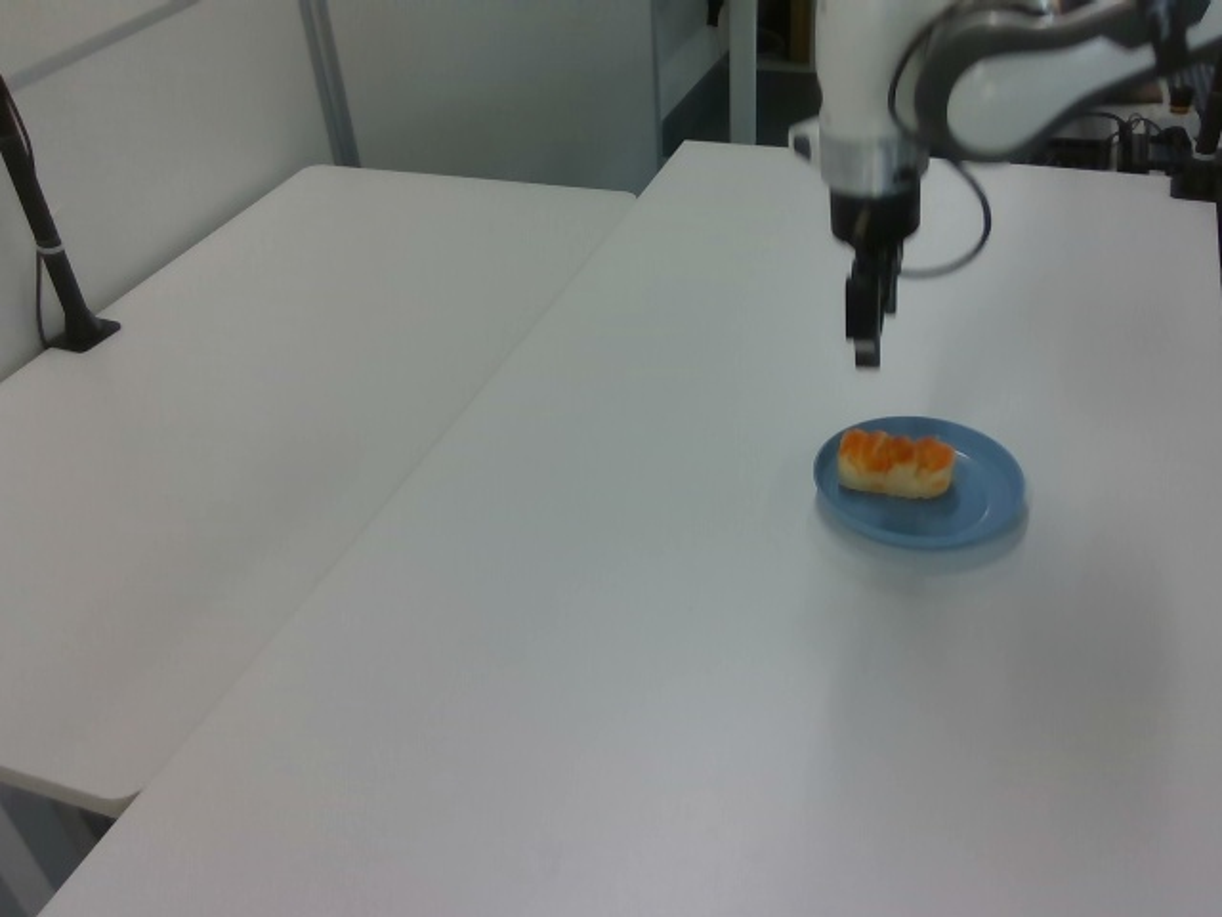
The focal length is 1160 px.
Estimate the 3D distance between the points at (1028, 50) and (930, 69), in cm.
6.5
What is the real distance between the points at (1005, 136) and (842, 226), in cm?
19.6
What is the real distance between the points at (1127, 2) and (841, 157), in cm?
24.0
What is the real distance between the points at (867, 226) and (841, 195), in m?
0.034
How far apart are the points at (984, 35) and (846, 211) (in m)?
0.210
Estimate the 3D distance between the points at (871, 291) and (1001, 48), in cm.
23.7
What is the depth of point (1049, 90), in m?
0.781
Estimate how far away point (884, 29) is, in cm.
85.7
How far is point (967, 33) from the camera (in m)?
0.793
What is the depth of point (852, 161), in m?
0.927
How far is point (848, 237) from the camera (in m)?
0.981
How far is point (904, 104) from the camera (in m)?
0.900
